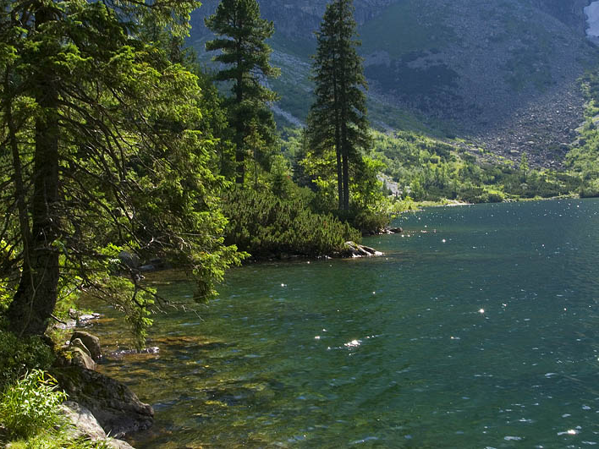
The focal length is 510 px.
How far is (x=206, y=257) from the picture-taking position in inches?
397

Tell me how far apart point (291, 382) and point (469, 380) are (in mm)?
4221

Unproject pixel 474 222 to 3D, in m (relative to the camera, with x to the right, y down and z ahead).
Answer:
(24.56, -0.24, 71.40)

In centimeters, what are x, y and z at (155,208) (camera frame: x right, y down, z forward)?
(-274, -31, 960)

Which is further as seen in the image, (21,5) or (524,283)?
(524,283)

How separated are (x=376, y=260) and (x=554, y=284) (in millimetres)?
11379

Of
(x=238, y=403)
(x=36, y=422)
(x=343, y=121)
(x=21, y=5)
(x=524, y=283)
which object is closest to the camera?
(x=36, y=422)

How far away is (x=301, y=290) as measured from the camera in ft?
77.5

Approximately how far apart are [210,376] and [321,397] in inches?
114

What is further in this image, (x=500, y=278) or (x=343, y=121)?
(x=343, y=121)

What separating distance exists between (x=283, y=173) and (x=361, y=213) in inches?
445

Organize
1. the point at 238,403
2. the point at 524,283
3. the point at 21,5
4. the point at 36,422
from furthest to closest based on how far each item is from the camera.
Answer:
the point at 524,283, the point at 238,403, the point at 21,5, the point at 36,422

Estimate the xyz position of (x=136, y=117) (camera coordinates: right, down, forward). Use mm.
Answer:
(-3098, -2044, 9599)

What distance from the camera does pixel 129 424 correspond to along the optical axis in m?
9.28

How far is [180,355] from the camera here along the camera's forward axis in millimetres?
13879

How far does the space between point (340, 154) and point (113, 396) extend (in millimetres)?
43856

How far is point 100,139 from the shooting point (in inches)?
381

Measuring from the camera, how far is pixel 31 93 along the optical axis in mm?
8268

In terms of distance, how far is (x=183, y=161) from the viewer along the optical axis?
32.5ft

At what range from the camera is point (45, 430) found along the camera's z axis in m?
6.83

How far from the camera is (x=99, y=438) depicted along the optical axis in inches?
299

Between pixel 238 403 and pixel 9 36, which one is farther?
pixel 238 403

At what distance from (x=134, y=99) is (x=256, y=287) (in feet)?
52.5
